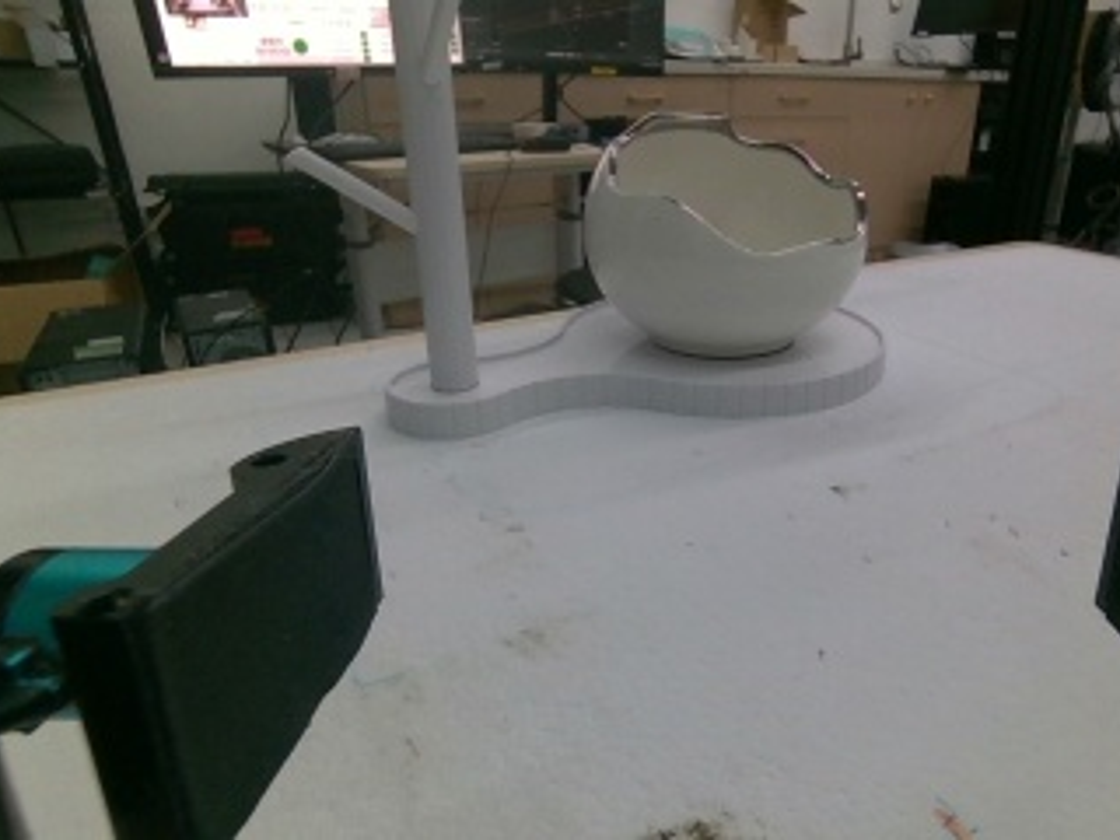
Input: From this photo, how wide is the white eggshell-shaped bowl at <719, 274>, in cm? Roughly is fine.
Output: 12 cm
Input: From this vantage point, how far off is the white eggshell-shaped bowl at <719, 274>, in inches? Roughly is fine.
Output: 13 in
